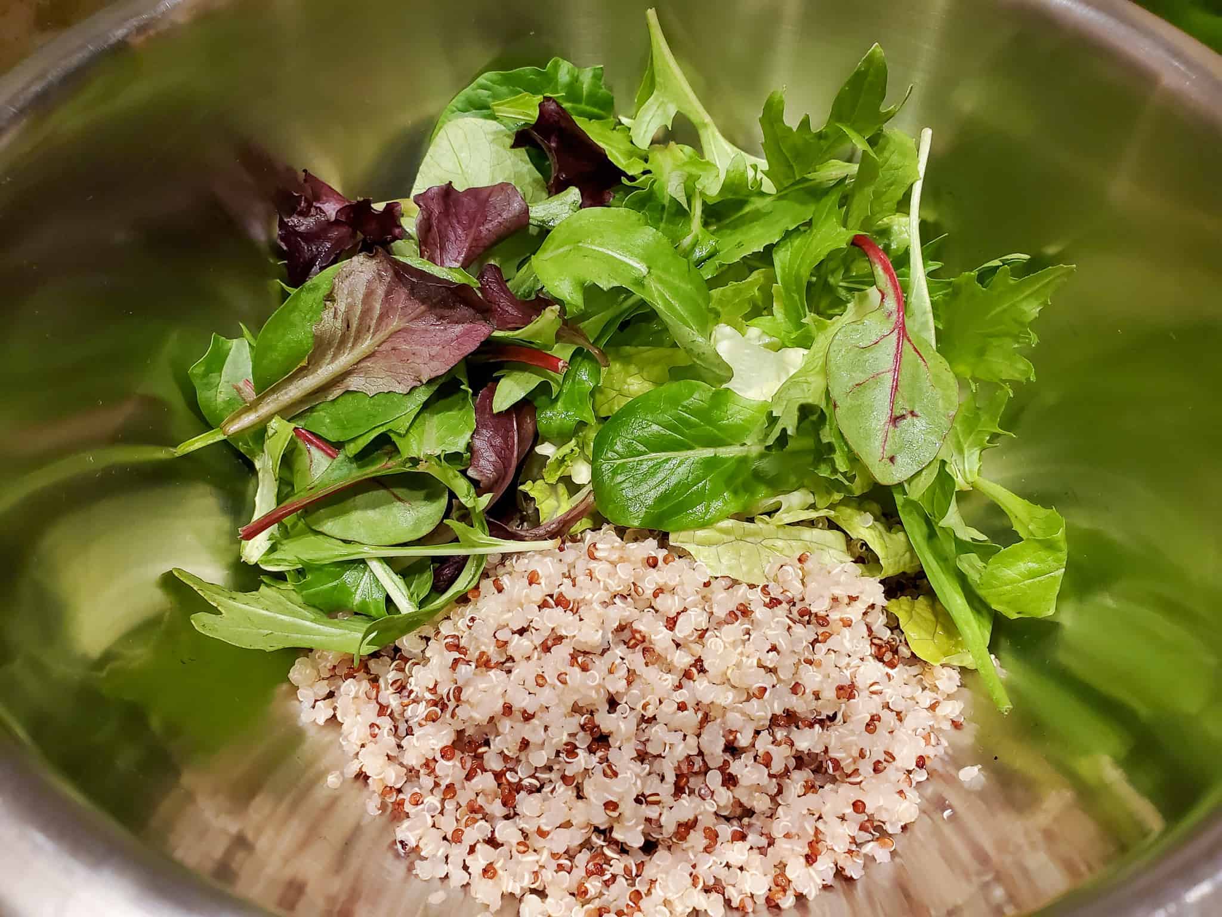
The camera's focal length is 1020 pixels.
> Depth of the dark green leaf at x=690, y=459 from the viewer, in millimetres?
250 millimetres
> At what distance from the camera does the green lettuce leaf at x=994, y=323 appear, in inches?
9.6 inches
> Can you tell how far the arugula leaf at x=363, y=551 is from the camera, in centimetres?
24.5 centimetres
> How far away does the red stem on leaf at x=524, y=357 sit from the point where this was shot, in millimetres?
257 millimetres
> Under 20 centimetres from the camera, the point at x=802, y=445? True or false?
false
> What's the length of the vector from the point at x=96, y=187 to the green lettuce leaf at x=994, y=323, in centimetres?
21.2 centimetres
